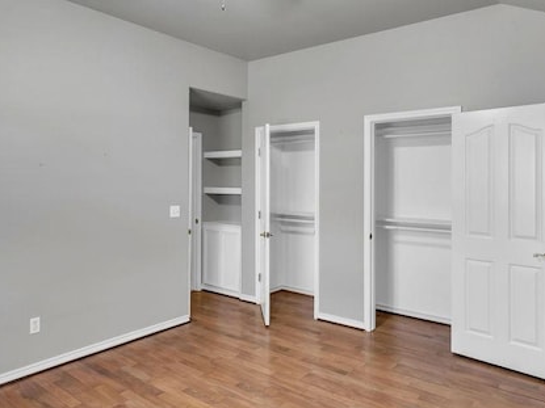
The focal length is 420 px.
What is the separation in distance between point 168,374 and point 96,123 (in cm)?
215

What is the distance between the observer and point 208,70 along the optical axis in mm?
4528

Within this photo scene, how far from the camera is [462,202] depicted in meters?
3.54

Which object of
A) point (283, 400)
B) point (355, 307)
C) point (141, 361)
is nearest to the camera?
point (283, 400)

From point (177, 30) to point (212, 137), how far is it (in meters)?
2.07

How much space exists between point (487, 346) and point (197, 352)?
240 cm

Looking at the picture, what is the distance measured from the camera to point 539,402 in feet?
9.63

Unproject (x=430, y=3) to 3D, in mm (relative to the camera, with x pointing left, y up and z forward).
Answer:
(-1280, 1634, 3302)

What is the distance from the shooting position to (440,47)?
12.1 feet

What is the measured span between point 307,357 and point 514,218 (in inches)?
78.7

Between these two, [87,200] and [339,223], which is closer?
[87,200]

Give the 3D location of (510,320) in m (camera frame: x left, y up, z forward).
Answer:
(-1.85, -0.90, 3.34)

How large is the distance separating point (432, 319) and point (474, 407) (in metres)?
1.72

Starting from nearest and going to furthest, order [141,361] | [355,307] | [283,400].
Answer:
1. [283,400]
2. [141,361]
3. [355,307]

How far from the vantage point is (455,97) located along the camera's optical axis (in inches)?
144

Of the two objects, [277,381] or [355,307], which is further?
[355,307]

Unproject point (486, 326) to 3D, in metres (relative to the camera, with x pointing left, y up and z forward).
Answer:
(-1.73, -0.98, 3.47)

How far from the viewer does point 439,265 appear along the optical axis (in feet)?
14.7

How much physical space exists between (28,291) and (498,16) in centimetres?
433

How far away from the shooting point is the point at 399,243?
475 cm

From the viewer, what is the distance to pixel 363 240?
4.23 metres

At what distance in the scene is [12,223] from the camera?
3.11 metres

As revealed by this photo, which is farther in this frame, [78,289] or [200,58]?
[200,58]
